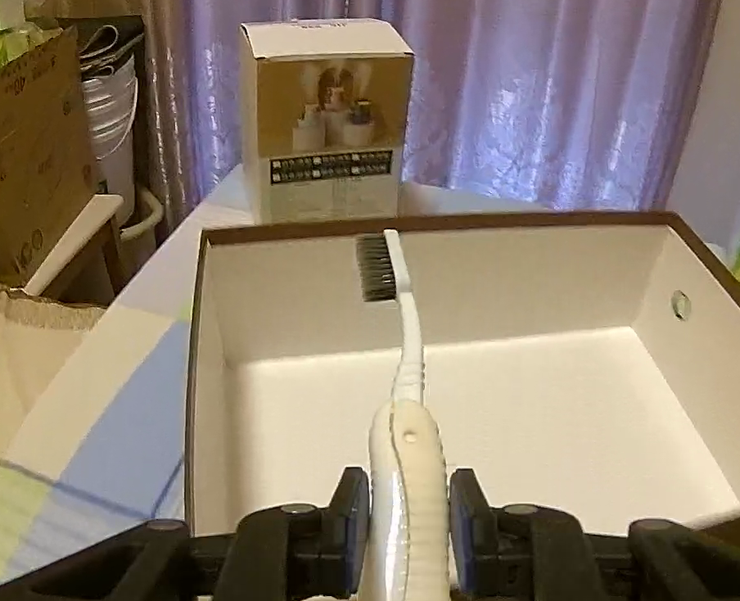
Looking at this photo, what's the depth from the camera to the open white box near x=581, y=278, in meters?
roughly 0.443 m
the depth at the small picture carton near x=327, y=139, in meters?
roughly 0.508 m
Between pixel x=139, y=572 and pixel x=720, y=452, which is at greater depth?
pixel x=720, y=452
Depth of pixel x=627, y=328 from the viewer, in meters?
roughly 0.485 m
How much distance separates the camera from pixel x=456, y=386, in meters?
roughly 0.432 m
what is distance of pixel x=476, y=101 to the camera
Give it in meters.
roughly 1.437 m
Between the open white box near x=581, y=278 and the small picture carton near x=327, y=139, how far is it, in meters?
roughly 0.239 m
